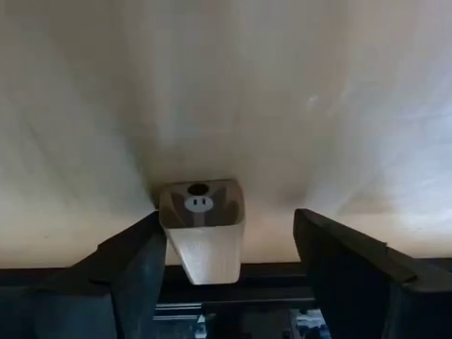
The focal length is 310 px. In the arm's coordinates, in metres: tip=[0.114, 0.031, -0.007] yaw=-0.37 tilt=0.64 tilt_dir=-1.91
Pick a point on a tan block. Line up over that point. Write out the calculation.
Tan block: at (202, 231)
Spot straight below the gripper: (231, 222)
Gap right in the image ≈ -0.010 m
Gap up in the image ≈ 0.013 m (measured parallel to the ground, though from here the point appears below the landing spot)
Image right, in the arm's axes = (cos(yaw), sin(yaw)) = (cos(-0.37), sin(-0.37)) = (0.932, -0.362)
Image up, in the arm's axes = (-sin(yaw), cos(yaw)) = (0.362, 0.932)
Move = gap right * image right + gap up * image up = -0.010 * (0.932, -0.362) + 0.013 * (0.362, 0.932) = (-0.005, 0.016) m
Target = tip + move = (0.114, 0.031) + (-0.005, 0.016) = (0.109, 0.047) m
Distance to move = sqrt((-0.005)^2 + 0.016^2) = 0.017 m
Already lined up (within 0.02 m)? 0.017 < 0.02, so yes
